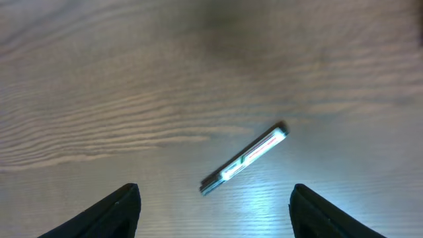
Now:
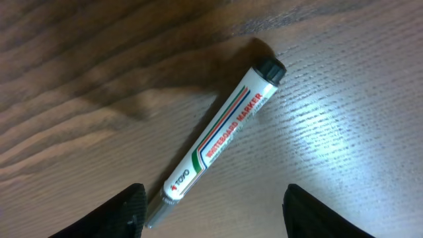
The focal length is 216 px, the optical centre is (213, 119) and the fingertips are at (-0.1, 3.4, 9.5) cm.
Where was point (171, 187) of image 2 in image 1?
[225, 171]
